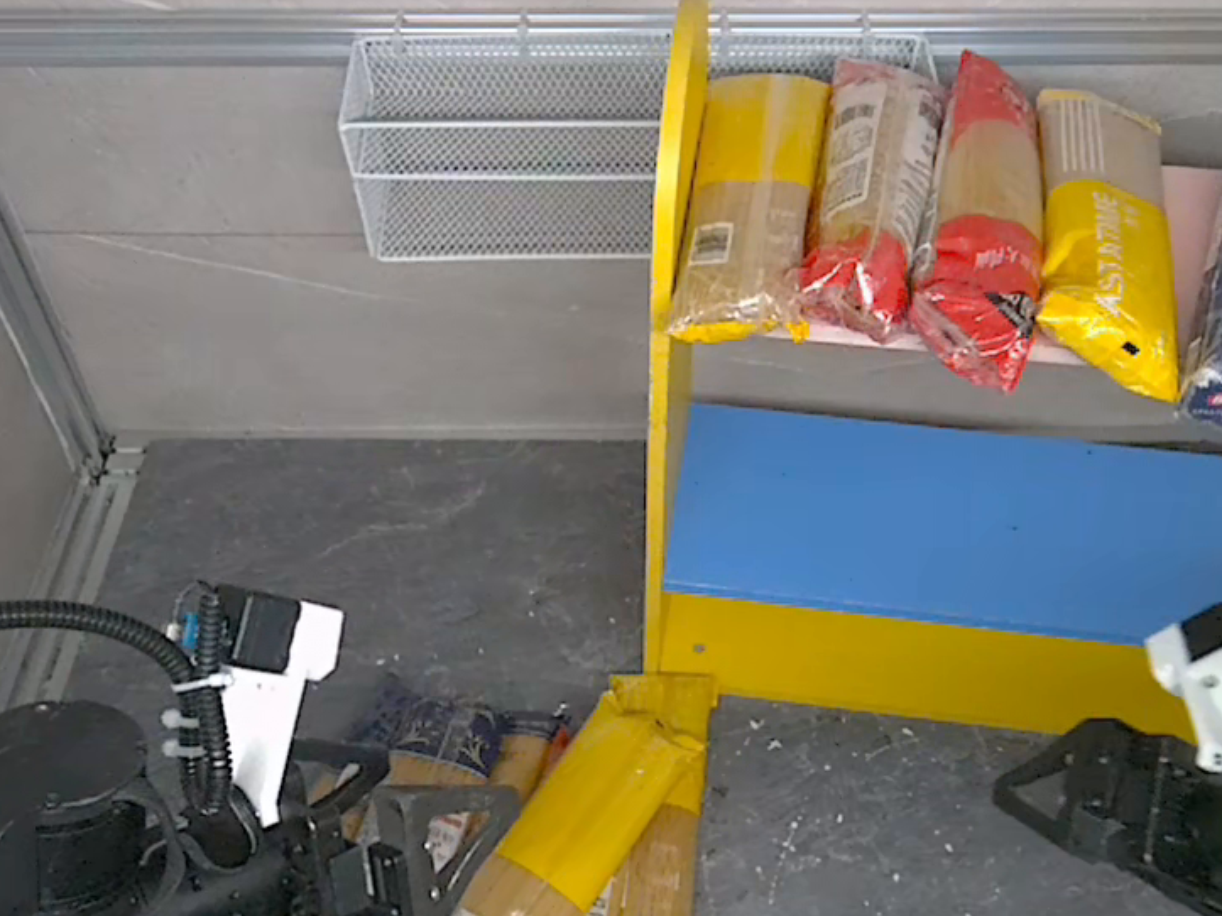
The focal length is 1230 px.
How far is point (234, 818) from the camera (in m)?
0.489
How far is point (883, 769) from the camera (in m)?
1.000
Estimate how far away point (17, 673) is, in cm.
111.7
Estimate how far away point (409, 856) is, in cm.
48.1
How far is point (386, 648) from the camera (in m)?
1.072
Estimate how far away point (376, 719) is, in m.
0.994
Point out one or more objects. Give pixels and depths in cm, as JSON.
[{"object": "red labelled spaghetti bag", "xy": [871, 296], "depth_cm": 68.6}, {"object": "yellow Pastatime spaghetti bag", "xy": [1119, 311], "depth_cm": 68.1}, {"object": "short yellow spaghetti bag", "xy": [654, 906], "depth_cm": 89.3}]
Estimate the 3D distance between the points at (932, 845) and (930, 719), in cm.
11.3
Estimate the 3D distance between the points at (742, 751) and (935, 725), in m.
0.161
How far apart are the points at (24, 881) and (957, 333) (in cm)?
52.7
